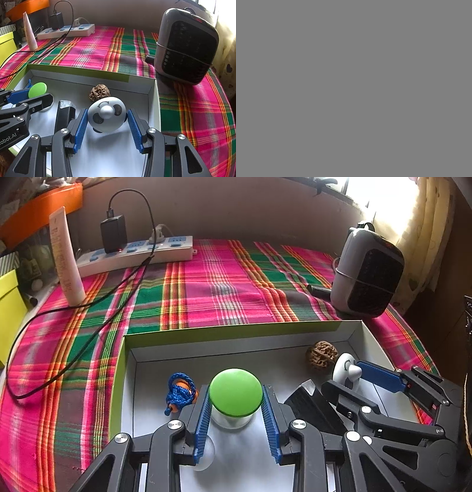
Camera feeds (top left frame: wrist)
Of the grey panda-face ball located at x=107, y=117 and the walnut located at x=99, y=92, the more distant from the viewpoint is the walnut.
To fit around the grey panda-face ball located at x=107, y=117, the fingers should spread 1.7 inches.
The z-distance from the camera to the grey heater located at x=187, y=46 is 4.6 inches.
